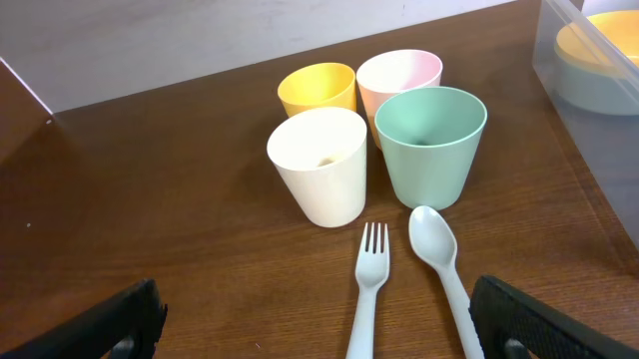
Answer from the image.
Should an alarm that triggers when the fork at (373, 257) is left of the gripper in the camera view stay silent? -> Yes.
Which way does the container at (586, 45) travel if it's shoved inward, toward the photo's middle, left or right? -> Left.
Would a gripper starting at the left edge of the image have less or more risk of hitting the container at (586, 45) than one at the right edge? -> Less.
